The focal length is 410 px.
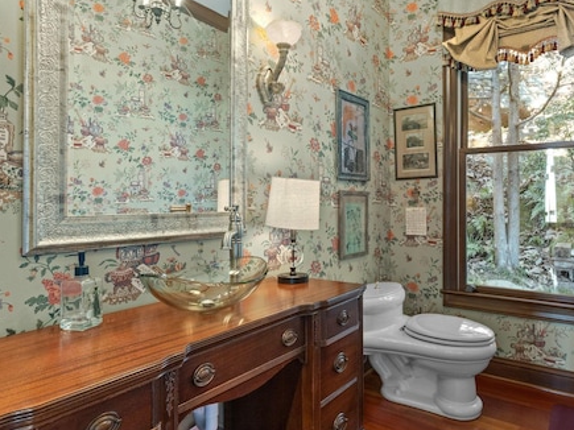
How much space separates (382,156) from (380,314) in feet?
3.80

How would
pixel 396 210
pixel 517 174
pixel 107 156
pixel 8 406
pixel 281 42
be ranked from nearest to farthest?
pixel 8 406 < pixel 107 156 < pixel 281 42 < pixel 517 174 < pixel 396 210

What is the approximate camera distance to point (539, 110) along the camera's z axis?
2435 millimetres

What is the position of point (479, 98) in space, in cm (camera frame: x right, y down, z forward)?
(133, -80, 267)

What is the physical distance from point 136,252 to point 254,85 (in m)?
0.92

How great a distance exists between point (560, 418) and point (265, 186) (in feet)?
6.59

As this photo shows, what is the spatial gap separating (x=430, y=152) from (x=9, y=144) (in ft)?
7.85

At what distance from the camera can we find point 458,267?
107 inches

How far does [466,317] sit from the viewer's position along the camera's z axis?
8.90ft

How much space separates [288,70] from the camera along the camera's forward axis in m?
2.12

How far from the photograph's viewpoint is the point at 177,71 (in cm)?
163

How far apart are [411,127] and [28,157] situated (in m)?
2.36

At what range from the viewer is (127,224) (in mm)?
1467

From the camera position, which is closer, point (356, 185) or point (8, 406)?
point (8, 406)

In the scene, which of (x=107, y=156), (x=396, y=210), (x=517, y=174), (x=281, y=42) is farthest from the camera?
(x=396, y=210)

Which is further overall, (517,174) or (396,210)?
(396,210)

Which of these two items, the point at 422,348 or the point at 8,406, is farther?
the point at 422,348

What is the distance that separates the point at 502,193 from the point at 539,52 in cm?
89

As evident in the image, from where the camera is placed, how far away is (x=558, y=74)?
2371 millimetres

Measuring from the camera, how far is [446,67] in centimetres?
272

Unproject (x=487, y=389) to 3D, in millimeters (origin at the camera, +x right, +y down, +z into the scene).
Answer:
(1259, 1093, 2461)

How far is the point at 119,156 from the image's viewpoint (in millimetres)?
1468

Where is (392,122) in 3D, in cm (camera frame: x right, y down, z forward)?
(80, -70, 299)
